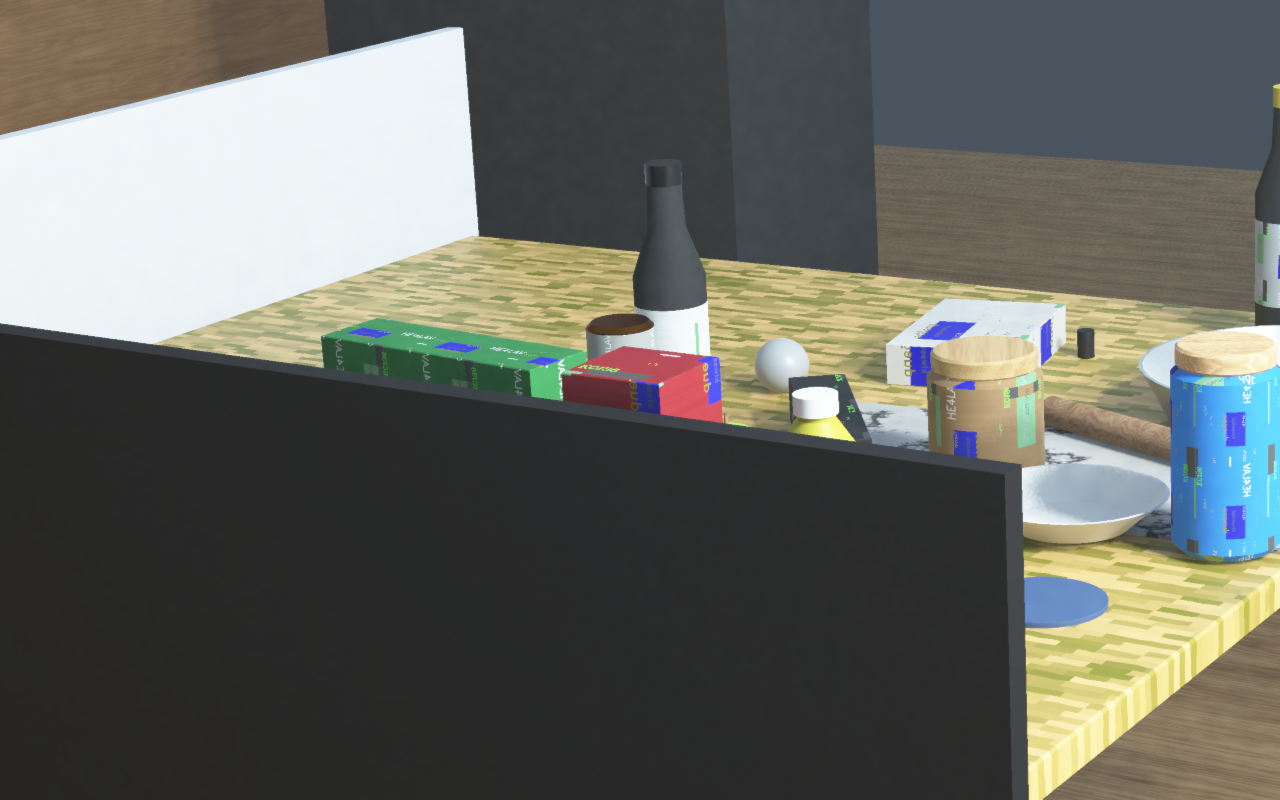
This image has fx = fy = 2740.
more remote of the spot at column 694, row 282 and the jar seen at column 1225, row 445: The spot at column 694, row 282.
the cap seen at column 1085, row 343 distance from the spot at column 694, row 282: 0.41m.
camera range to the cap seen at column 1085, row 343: 2.43m.
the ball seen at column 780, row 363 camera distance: 2.36m.
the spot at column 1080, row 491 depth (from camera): 2.04m.
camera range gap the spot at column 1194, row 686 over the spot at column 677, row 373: 1.92m.
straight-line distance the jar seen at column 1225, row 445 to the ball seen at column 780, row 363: 0.57m.
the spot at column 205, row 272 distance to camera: 2.73m.
